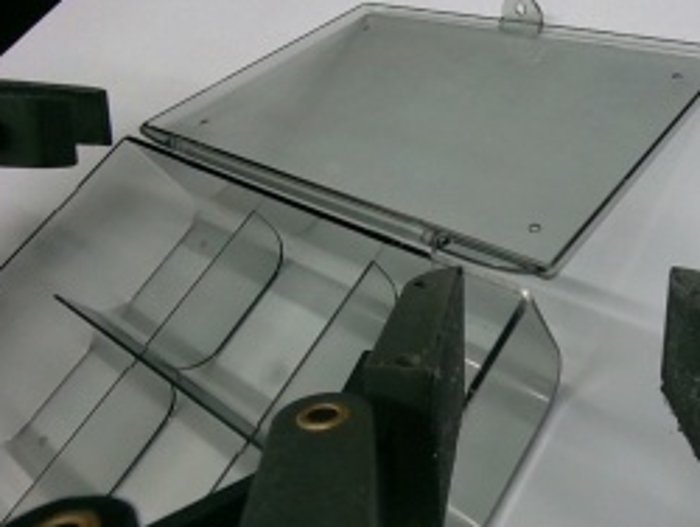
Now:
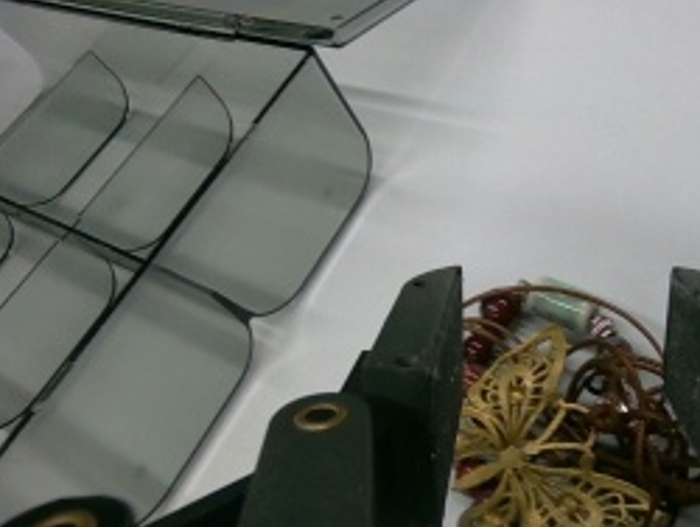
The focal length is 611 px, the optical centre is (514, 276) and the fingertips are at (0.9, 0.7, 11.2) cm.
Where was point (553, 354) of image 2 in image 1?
out of view
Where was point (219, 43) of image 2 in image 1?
[413, 257]
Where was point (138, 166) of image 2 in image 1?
[304, 340]
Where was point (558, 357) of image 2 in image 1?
out of view
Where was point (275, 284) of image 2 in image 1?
[467, 524]
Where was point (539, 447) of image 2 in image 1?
out of view
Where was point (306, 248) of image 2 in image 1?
[497, 478]
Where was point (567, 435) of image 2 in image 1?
out of view
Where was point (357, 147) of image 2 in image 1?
[549, 358]
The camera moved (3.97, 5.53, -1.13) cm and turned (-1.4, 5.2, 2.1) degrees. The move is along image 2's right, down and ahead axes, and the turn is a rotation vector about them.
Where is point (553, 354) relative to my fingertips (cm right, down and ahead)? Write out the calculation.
Match in image 1: out of view, so can't triangulate
Estimated depth ~ 13.2 cm
Right of the camera = (x - centre x) * depth / focal length = (553 - 514) * 13.2 / 611 = 0.8 cm
Down from the camera = (y - centre y) * depth / focal length = (354 - 276) * 13.2 / 611 = 1.7 cm
From the fingertips = (right, down, depth) - fingertips = (0.8, 1.7, 13.2) - (0.9, 0.7, 11.2) = (-0.1, 1.0, 2.0) cm
Between the fingers? no
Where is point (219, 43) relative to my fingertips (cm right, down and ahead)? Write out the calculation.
Match in image 1: (413, 257)
Lens distortion: small
Without the rotation = (413, 257) rotated by (1.4, -5.2, -2.1) degrees = (354, 246)
Disparity in y = 246 - 43 = 203 px
Pixels from centre = 246 - 276 = -30 px
Depth = (focal length * move down - pixels from centre * move ahead) / disparity = (611 * 5.53 - (-30) * (-1.13)) / 203 = (3378.83 - 33.9) / 203 = 3344.93 / 203 = 16.5 cm
Right of the camera = (x - centre x) * depth / focal length = (219 - 514) * 16.5 / 611 = -8.0 cm
Down from the camera = (y - centre y) * depth / focal length = (43 - 276) * 16.5 / 611 = -6.3 cm
From the fingertips = (right, down, depth) - fingertips = (-8.0, -6.3, 16.5) - (0.9, 0.7, 11.2) = (-8.9, -7.0, 5.3) cm
Between the fingers? no
